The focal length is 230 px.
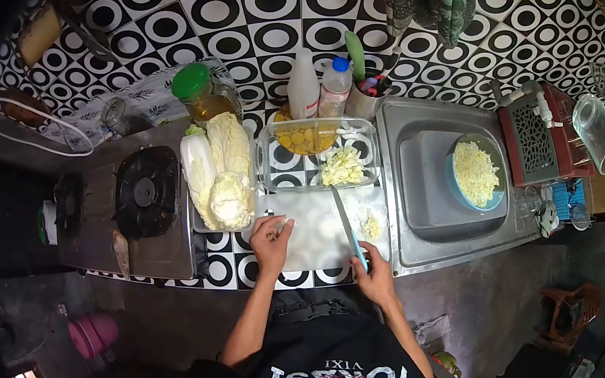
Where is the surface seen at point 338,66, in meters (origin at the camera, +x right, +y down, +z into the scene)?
(0.064, -0.231, 0.383)

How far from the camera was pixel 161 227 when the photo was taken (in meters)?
0.46

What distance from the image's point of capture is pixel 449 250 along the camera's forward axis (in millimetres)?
534

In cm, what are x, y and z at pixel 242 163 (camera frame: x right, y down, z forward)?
(-12.9, -5.6, 48.1)

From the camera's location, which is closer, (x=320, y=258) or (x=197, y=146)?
(x=197, y=146)

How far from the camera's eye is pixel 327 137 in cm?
59.0

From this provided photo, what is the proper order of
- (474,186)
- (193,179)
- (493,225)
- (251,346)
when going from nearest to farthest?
(251,346), (193,179), (474,186), (493,225)

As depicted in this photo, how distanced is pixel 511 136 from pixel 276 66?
795mm

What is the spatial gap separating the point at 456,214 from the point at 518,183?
1.078 feet

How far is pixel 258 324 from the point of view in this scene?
1.233 feet

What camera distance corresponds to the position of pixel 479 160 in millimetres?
492

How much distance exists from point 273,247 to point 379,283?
216 mm

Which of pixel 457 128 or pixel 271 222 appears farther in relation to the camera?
pixel 457 128

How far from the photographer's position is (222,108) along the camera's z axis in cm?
46.3

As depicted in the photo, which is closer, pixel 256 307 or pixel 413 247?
pixel 256 307

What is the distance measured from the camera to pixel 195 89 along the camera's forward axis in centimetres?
37.2

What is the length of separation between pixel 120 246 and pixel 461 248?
36.37 inches

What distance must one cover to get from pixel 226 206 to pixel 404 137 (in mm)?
538

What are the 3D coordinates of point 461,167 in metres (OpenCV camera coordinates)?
(0.407, -0.062, 0.485)

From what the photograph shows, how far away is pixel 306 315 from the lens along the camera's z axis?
1.347 feet

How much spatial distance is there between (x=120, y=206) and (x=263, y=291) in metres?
0.45

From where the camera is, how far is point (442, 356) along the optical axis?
1.04m

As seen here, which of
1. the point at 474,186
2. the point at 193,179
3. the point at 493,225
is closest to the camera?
the point at 193,179
